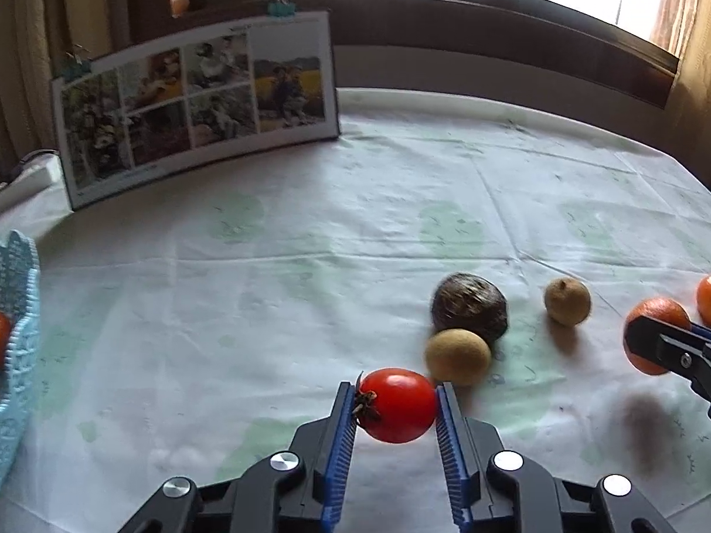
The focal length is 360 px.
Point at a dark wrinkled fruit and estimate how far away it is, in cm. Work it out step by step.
Pixel: (466, 302)
Edges: (433, 297), (507, 315)
Size in pixels = √((507 − 433)² + (315 − 297)²) = 76 px
Actual size ≈ 3.7 cm
Distance from the camera = focal length × actual size ÷ size in pixels = 360 × 3.7 ÷ 76 = 17.5 cm
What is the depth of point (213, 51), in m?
0.24
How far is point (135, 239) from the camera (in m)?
0.22
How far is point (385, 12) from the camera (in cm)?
52.3
